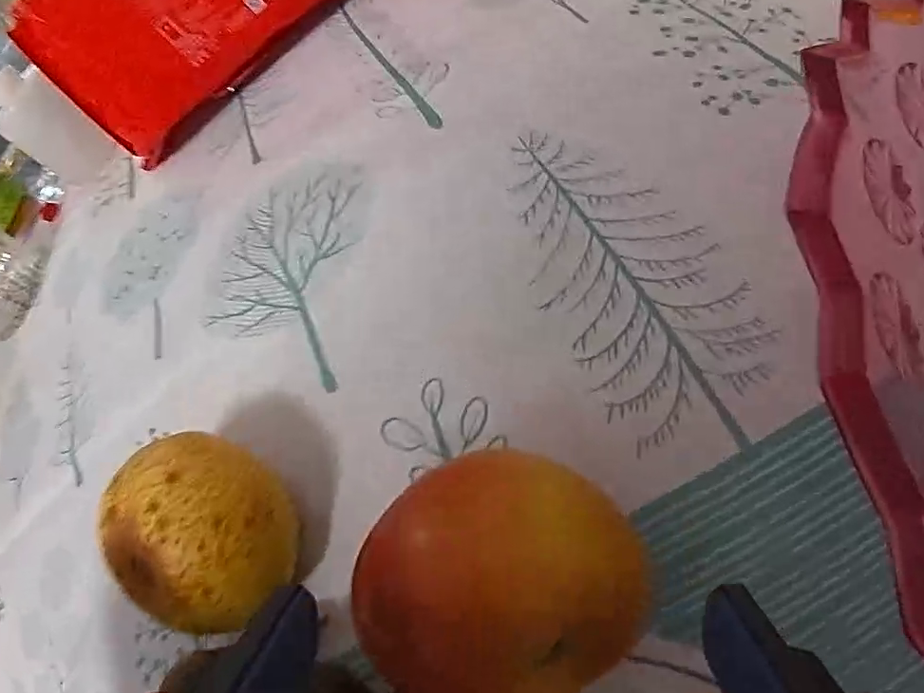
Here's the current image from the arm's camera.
Q1. How far is the pink plastic fruit plate at pixel [916, 206] to the apple at pixel [498, 587]? Reply in plain English.
A1. They're about 15.1 cm apart.

Q2. Tell me the width of the apple in the real world. Reply in plain English.
A2. Best guess: 6.4 cm.

Q3. Which has the larger depth value, the apple or the pear? Reply in plain English.
A3. I think the pear.

